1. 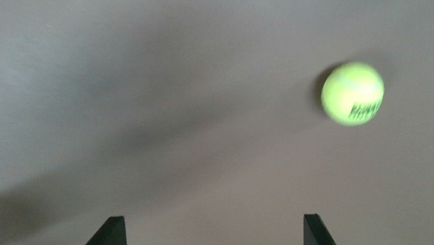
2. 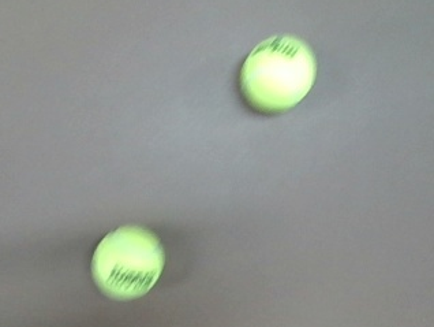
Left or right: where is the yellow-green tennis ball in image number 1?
right
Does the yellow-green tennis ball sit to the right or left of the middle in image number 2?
left
